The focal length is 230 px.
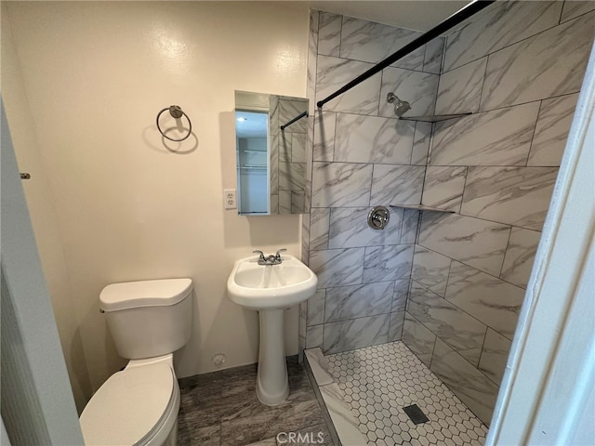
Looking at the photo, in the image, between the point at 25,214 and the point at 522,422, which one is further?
the point at 522,422

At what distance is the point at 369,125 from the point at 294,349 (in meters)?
1.74

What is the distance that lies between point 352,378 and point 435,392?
551 mm

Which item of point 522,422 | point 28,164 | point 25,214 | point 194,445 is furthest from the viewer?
point 194,445

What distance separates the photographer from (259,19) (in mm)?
1287

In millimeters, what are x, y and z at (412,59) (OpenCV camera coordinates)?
(759, -1078, 1541)

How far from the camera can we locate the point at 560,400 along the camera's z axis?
0.34 m

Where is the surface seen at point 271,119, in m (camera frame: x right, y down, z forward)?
(-0.16, -0.63, 1.41)

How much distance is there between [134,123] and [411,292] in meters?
2.21

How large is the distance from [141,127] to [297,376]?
189 cm

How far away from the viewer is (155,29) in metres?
1.19

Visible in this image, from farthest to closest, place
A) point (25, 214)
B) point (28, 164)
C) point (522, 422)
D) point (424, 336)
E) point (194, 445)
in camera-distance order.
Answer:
point (424, 336), point (194, 445), point (28, 164), point (522, 422), point (25, 214)

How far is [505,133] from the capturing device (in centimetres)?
124

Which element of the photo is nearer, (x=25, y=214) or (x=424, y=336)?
(x=25, y=214)

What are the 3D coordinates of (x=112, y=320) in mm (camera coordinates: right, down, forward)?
(-985, 516, 1238)

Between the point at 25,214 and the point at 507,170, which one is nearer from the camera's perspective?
the point at 25,214

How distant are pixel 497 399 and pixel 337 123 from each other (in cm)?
144

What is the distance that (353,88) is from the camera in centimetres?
148

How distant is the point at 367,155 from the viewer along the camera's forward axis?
5.23 ft

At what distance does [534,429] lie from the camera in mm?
369

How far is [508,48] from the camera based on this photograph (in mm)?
1213

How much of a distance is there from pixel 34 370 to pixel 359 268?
5.49 feet

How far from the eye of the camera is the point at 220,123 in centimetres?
135
